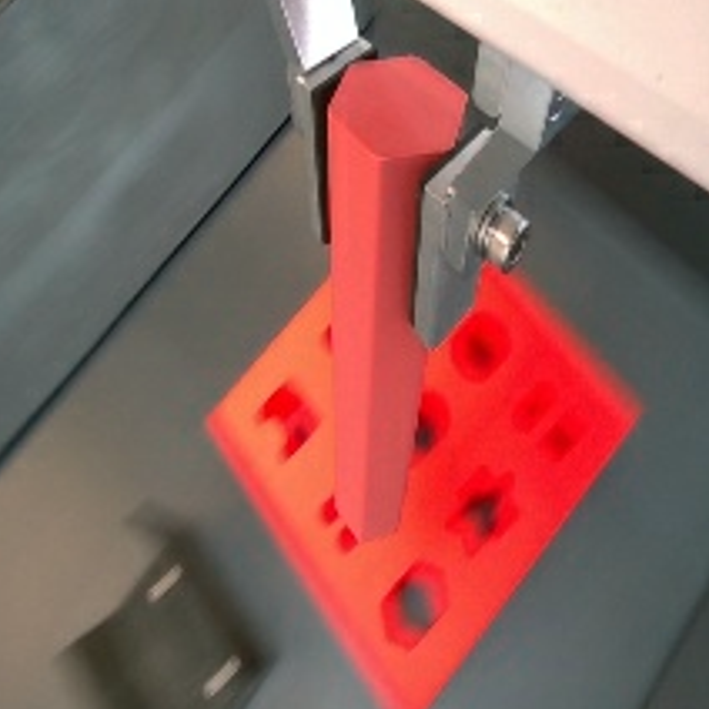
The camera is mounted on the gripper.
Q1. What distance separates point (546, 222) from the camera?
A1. 47.7 centimeters

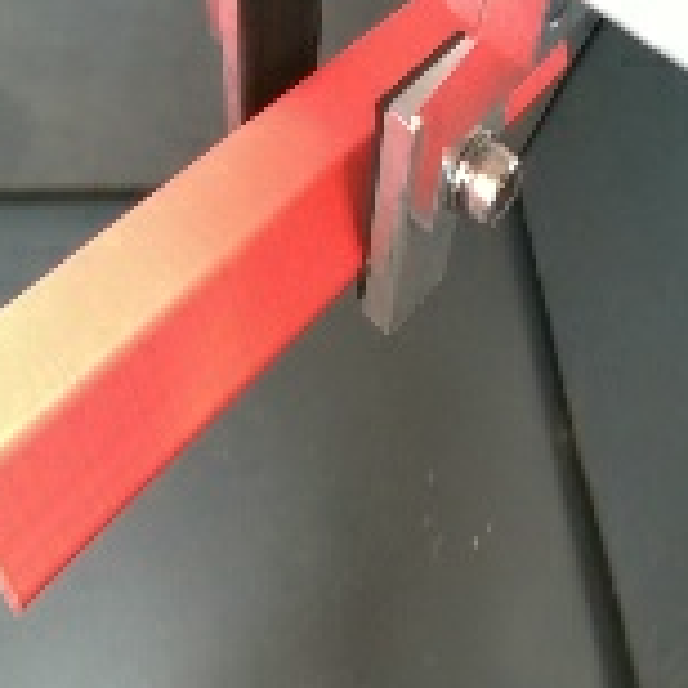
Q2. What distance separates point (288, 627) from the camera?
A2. 23.2 centimeters

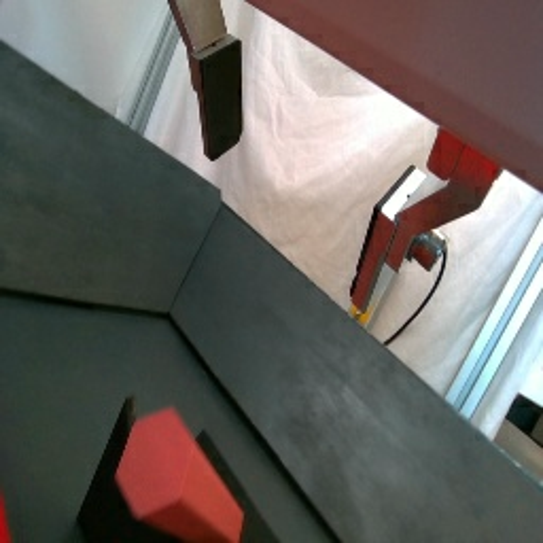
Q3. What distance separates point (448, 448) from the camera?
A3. 39.8 centimeters

